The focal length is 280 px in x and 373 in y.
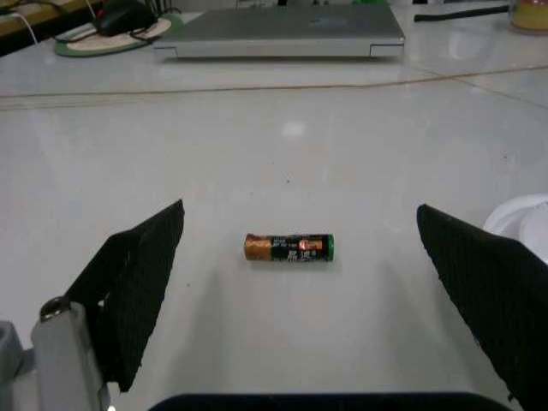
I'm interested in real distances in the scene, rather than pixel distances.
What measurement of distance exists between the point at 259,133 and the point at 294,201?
7.4 cm

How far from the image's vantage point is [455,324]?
11.2 cm

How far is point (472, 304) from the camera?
8.9 centimetres

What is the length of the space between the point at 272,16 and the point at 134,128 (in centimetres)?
26.0

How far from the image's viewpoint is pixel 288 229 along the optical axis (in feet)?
0.50

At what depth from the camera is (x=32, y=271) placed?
14.5 cm

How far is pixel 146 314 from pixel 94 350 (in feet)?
0.06

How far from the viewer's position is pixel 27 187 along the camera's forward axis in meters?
0.20

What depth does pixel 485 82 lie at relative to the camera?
25.1cm

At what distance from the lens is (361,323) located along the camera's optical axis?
11.5 centimetres

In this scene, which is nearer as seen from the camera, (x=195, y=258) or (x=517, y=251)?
(x=517, y=251)

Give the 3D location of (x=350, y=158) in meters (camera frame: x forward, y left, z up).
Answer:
(0.189, -0.054, 0.025)

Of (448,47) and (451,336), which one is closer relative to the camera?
(451,336)

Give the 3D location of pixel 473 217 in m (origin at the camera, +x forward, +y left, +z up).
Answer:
(0.147, -0.108, -0.004)

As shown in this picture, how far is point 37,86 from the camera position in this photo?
1.111 feet

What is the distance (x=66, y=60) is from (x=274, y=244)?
17.60 inches

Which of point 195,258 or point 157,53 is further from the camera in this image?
point 157,53

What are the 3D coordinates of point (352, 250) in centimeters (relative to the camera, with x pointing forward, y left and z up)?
(13.9, -4.0, -1.6)

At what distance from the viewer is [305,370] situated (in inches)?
4.12

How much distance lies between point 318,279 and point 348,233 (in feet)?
0.10

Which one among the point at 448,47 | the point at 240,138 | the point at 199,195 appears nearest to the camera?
the point at 199,195

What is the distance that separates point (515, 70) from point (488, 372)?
265 mm

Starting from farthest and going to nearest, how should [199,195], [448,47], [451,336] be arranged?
1. [448,47]
2. [199,195]
3. [451,336]
